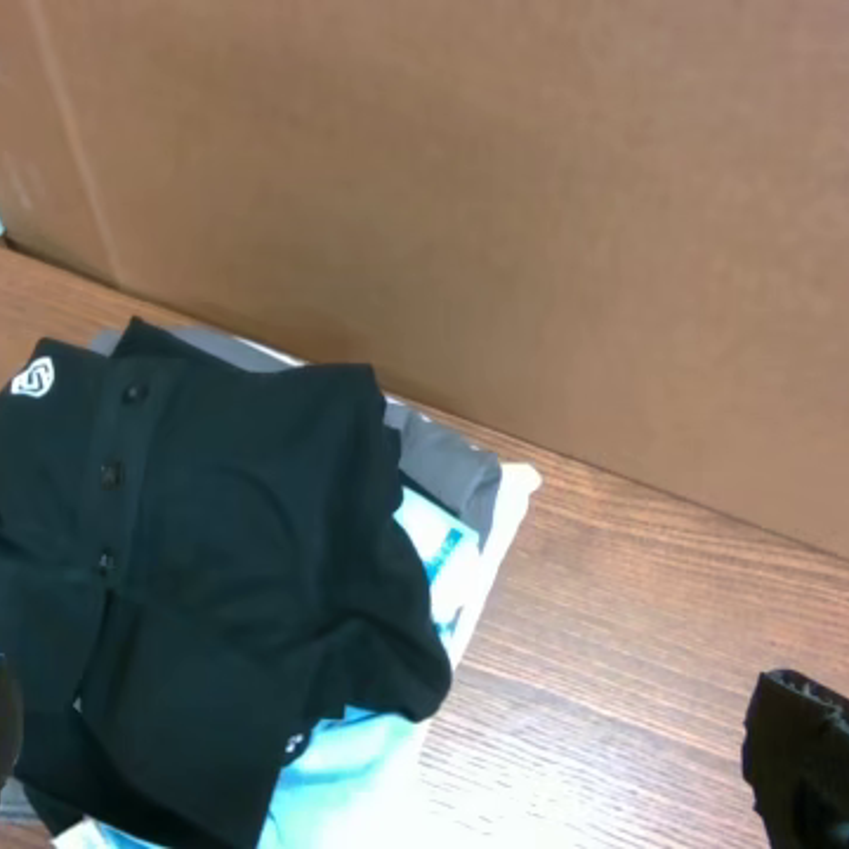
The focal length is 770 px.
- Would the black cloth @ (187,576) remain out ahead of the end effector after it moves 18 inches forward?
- no
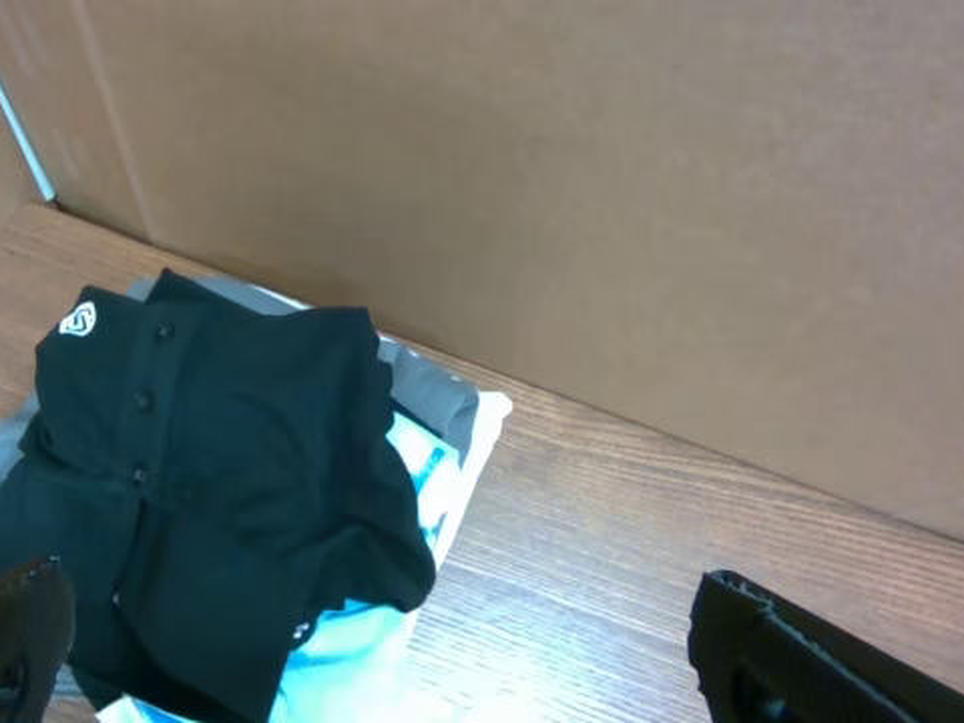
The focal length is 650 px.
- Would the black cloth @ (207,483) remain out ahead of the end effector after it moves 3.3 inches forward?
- yes
